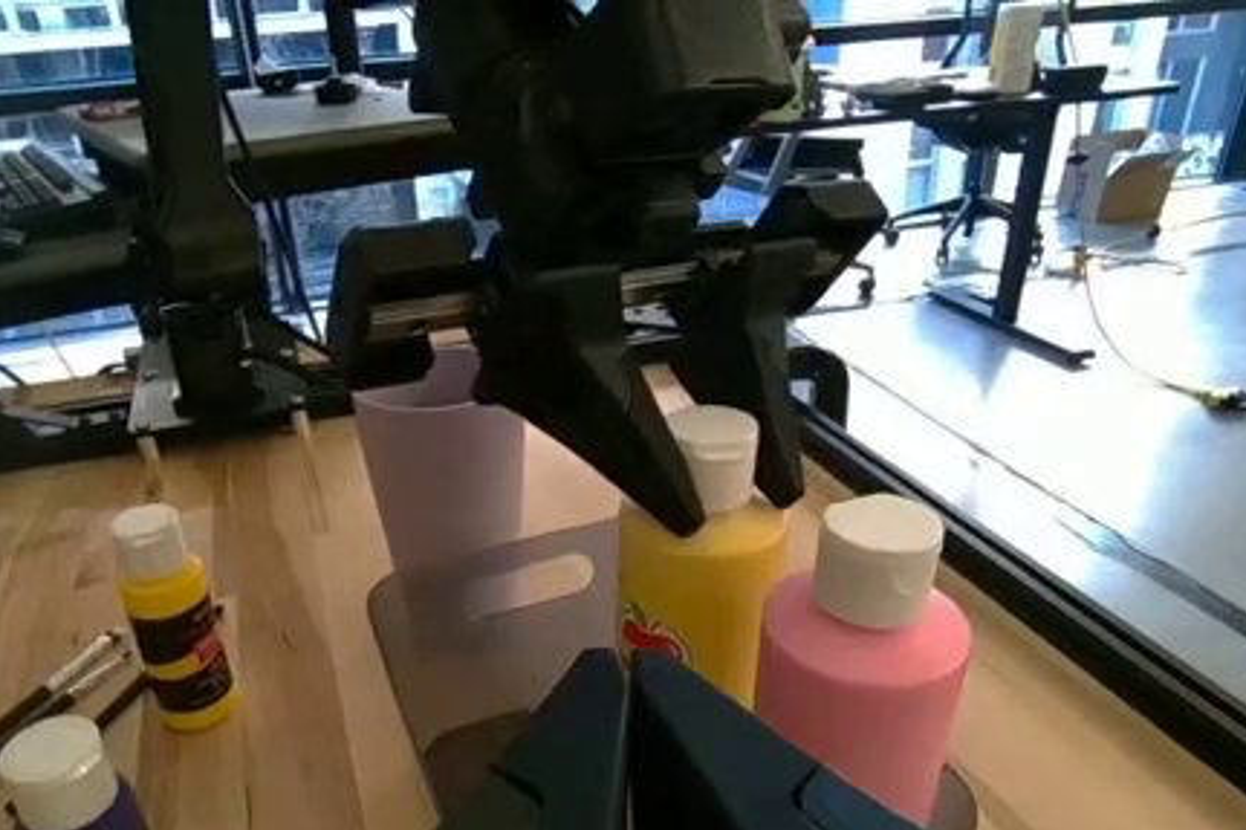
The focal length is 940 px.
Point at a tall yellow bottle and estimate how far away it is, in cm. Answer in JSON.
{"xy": [698, 579], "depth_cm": 26.5}
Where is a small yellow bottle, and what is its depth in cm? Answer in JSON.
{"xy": [166, 594], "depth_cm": 37.8}
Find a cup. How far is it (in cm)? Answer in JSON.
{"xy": [443, 443], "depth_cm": 39.0}
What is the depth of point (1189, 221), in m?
4.186
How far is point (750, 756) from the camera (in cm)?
7.5
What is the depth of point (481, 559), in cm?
37.8
